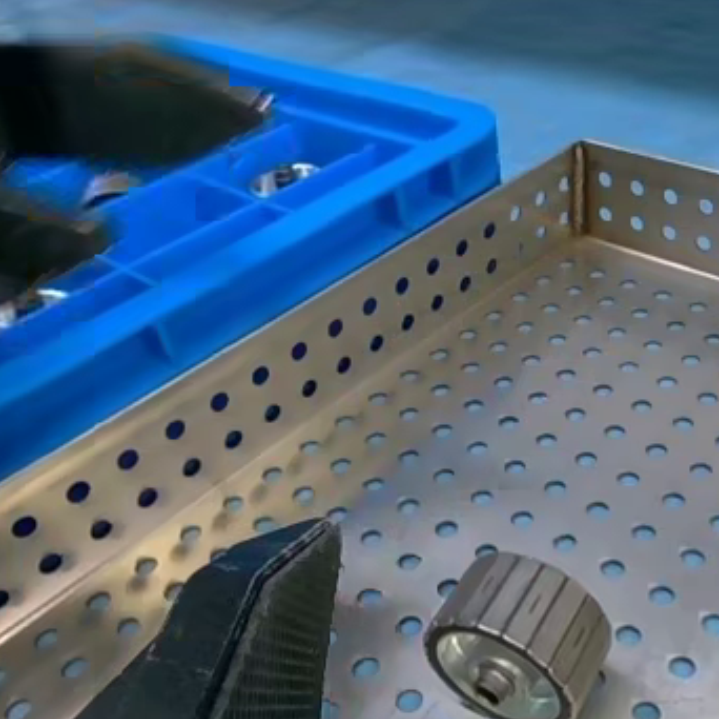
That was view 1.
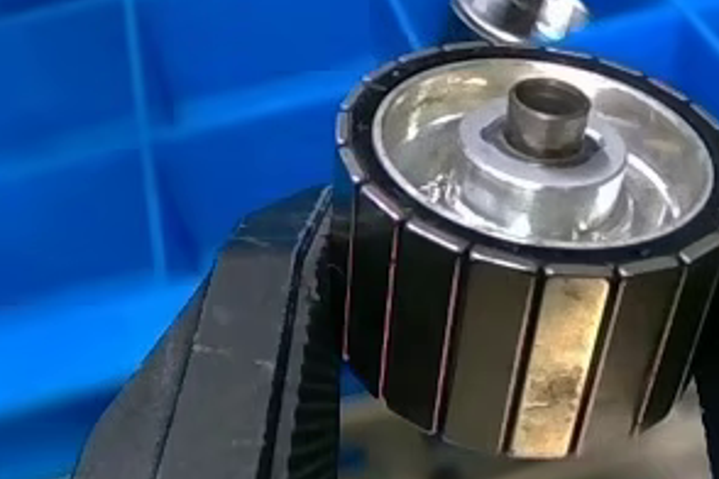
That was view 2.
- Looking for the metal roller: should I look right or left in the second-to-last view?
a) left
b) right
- b) right
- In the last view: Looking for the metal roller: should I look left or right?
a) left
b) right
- b) right
